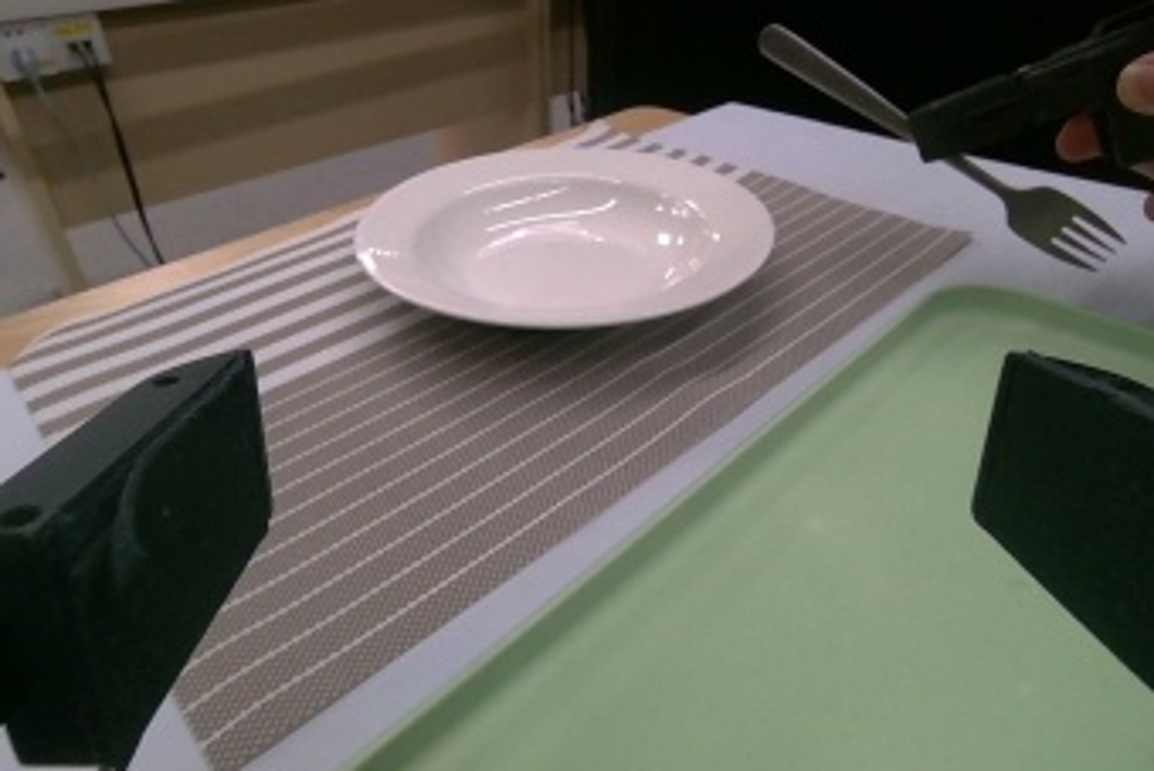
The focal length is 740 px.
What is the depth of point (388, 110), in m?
1.710
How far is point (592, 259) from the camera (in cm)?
40.5
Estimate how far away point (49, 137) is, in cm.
128.4
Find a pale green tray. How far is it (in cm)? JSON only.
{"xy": [816, 630], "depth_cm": 21.5}
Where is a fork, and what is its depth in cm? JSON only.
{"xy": [1053, 222], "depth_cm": 31.4}
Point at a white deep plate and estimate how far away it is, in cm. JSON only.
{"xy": [551, 239], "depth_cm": 42.7}
